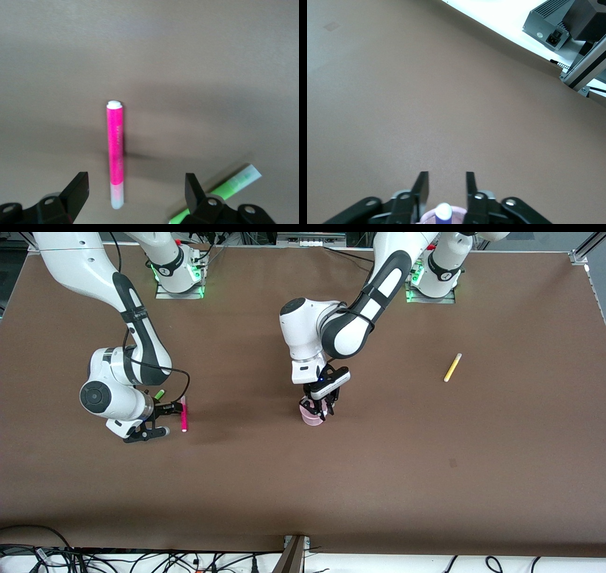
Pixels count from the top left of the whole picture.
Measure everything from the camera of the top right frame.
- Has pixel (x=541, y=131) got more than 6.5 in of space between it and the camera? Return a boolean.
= True
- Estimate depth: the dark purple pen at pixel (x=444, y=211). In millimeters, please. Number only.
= 145
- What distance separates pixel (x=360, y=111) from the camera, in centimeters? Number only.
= 32
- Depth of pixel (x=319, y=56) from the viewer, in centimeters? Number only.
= 37
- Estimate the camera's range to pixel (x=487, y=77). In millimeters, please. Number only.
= 393
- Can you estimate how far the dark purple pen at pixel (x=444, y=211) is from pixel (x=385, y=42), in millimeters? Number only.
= 390
